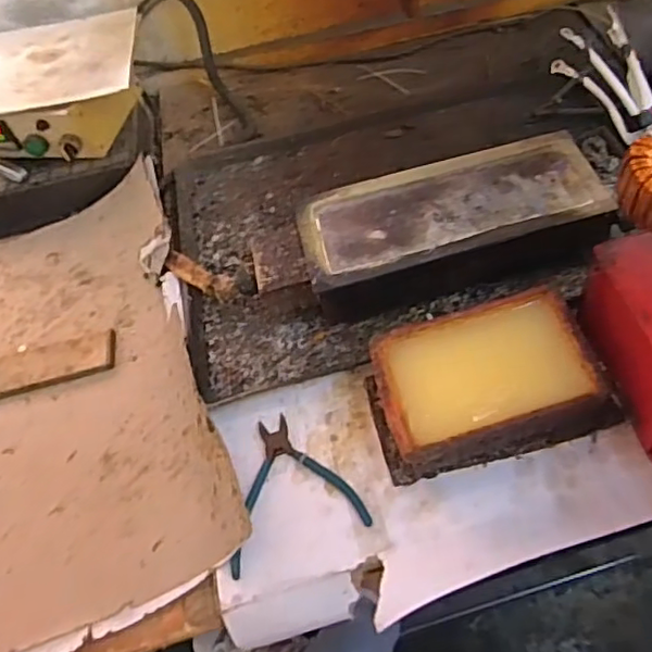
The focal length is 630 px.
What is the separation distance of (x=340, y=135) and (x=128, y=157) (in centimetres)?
30.1

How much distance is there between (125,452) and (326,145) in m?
0.483

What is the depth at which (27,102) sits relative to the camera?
2.748 ft

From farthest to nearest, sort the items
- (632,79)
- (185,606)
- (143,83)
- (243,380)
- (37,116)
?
(143,83), (37,116), (243,380), (185,606), (632,79)

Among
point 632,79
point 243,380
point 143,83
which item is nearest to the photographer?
point 632,79

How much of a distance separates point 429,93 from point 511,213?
0.385 m

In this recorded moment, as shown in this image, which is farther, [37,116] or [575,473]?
[37,116]

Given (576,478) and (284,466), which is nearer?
(576,478)

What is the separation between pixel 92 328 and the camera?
0.829m

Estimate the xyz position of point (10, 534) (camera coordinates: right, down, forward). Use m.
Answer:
(-0.311, 0.203, 0.721)

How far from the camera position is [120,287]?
85.2cm

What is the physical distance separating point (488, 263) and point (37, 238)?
627 millimetres

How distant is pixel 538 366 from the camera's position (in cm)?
58.9

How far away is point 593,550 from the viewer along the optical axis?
3.810ft

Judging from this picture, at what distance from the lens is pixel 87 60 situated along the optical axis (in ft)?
2.895

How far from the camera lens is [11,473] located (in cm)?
76.0

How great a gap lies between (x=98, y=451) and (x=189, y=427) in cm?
11.4

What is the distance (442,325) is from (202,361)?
0.278m

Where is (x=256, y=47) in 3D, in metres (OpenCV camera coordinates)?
(-0.120, -0.493, 1.090)

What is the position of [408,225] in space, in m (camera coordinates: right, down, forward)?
(0.092, -0.113, 0.688)

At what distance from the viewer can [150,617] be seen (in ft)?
2.091

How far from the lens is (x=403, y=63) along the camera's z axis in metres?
1.026
